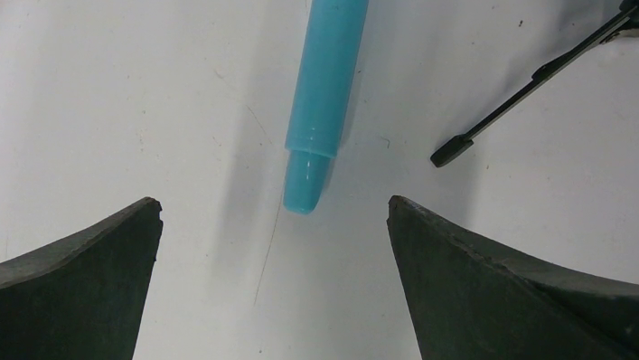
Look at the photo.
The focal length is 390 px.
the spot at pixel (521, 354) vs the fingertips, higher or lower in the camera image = lower
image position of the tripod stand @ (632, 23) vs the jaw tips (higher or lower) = higher
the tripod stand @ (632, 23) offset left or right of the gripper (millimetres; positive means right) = 168
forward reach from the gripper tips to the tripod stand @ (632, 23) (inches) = 3
